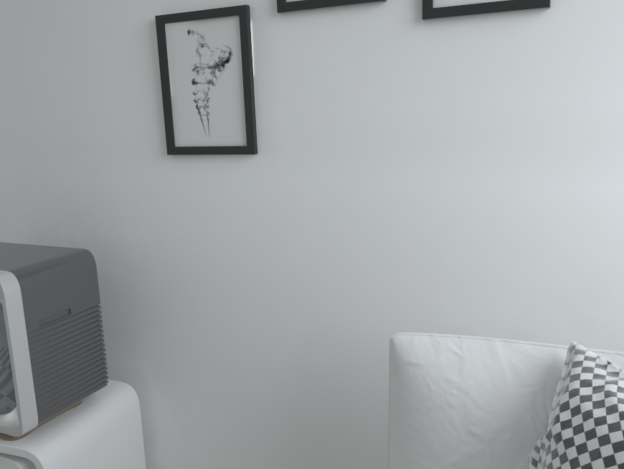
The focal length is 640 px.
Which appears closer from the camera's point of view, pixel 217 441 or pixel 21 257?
pixel 21 257

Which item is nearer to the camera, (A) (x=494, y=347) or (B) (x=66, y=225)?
(A) (x=494, y=347)

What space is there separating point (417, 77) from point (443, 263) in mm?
363

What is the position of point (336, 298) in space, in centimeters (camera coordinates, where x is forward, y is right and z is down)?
(138, 5, 14)

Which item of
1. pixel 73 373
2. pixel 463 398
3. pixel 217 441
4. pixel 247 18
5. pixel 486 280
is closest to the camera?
pixel 463 398

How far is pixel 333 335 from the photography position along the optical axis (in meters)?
1.40

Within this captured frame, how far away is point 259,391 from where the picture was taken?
151cm

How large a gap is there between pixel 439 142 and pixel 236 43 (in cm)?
48

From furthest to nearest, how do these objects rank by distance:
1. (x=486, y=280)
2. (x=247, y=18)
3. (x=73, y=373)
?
(x=73, y=373) > (x=247, y=18) > (x=486, y=280)

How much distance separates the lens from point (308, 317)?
1.42 metres

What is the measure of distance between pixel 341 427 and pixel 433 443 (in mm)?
452

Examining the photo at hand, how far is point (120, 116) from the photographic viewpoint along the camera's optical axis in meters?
1.53

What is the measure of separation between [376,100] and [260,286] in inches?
19.5

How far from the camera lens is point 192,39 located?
1.39 meters

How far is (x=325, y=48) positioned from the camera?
4.20 feet

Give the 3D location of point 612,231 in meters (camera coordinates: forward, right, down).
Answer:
(1.13, 0.53, 0.00)

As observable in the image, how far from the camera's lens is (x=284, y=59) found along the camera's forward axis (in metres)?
1.32

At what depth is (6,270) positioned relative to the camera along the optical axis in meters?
1.28

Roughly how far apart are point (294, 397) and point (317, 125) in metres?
0.63

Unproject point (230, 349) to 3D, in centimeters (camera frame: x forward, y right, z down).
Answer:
(152, -20, 28)

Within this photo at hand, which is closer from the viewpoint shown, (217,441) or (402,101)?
(402,101)

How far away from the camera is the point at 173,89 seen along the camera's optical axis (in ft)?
4.71

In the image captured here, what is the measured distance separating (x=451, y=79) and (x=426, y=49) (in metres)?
0.07
